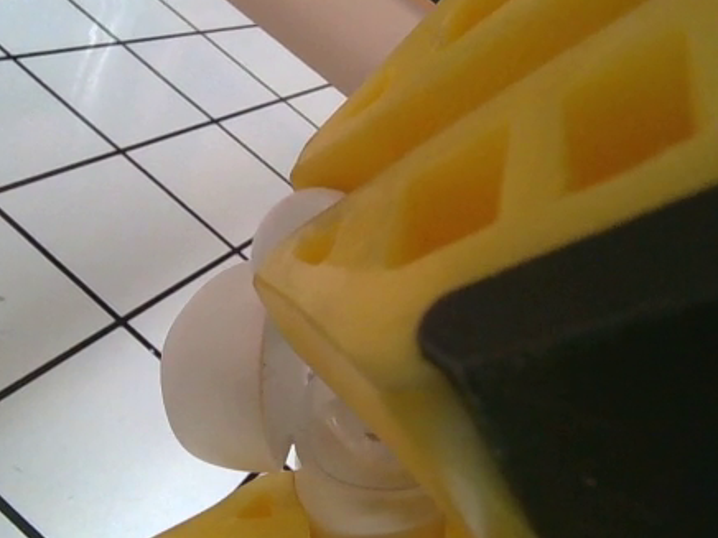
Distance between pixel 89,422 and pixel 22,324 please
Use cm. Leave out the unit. 5.7
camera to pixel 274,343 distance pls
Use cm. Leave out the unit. 7.5
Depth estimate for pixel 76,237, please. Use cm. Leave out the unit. 34.7
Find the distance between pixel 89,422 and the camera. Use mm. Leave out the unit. 278
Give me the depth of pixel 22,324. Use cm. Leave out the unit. 29.4
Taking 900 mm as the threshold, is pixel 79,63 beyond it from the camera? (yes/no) no
